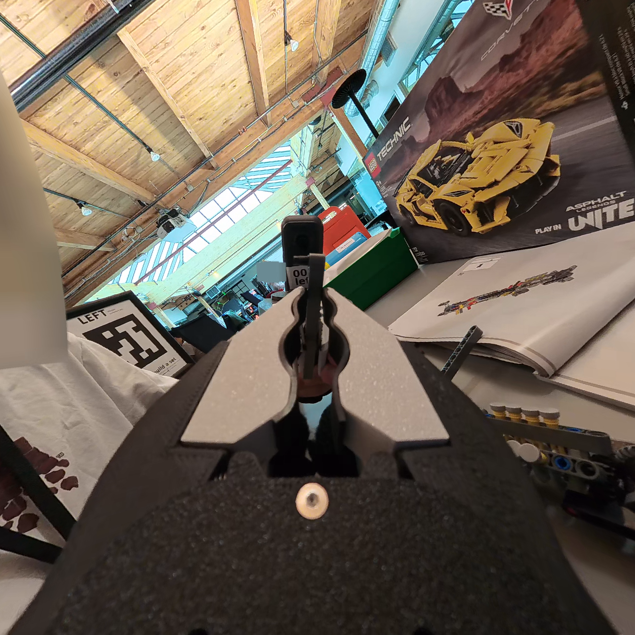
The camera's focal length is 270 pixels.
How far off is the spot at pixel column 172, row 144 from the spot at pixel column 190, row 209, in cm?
About 113.9 cm apart.
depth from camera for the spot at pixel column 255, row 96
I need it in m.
The camera is 4.255 m from the spot at pixel column 255, row 96.
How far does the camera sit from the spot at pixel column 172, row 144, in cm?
400.5 cm from the camera.
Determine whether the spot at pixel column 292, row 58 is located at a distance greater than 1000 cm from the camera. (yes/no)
no
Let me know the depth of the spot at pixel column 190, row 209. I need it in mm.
Approximately 4961 mm.
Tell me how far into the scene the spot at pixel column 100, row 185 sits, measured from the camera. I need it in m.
3.740 m or so.
